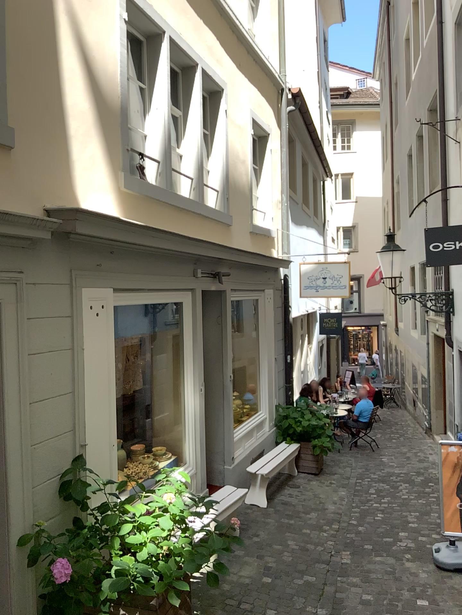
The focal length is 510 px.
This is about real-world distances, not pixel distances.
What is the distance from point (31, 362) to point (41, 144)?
1.41 metres

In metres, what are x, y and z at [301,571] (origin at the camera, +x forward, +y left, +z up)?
(4.59, -0.62, -2.38)

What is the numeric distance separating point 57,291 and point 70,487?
132 centimetres

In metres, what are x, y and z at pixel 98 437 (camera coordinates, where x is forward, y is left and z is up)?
(3.94, 1.02, -1.01)

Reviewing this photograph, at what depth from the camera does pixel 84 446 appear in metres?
3.76

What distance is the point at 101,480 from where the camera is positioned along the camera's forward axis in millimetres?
3605

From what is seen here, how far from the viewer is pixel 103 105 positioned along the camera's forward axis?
4.05 metres

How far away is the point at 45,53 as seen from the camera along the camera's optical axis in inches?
133

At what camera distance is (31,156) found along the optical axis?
3258 mm

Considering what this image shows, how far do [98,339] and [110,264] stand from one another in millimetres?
611

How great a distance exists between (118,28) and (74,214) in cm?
185

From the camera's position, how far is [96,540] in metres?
3.21

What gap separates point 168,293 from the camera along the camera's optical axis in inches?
193

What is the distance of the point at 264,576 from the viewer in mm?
4504

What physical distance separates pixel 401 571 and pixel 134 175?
4.24 m

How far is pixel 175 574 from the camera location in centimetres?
311

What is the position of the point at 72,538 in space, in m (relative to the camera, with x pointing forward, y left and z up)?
(3.23, 1.01, -1.47)
